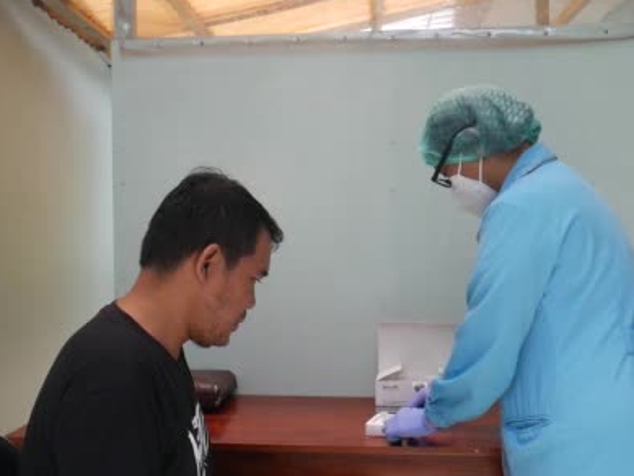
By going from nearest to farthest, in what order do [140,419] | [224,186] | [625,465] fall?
[140,419] < [224,186] < [625,465]

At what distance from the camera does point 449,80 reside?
2.03m

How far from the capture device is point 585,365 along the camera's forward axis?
123 centimetres

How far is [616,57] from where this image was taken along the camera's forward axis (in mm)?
1994

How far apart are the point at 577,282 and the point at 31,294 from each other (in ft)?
7.09

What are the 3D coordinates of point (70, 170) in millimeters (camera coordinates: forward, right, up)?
(3169, -1093, 300)

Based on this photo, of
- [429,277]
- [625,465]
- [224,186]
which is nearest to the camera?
[224,186]

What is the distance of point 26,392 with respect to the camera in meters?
2.71

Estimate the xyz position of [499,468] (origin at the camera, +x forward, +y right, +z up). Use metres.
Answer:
(1.51, 0.38, -0.49)

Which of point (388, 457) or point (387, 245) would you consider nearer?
point (388, 457)

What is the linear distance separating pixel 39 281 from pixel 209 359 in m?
1.12

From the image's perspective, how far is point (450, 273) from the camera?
2036 millimetres

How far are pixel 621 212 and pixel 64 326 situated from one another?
2278mm

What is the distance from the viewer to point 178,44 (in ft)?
6.75

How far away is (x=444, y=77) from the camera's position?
203 cm

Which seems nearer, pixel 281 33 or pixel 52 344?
pixel 281 33

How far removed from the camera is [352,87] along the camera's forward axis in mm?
2047

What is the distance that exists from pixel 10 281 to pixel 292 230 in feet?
3.82

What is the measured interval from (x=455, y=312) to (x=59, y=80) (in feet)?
6.49

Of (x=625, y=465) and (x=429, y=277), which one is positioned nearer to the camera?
(x=625, y=465)

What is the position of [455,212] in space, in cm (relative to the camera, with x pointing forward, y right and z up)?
(203, 39, 7)

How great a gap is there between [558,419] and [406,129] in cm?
103

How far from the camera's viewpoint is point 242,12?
2117mm
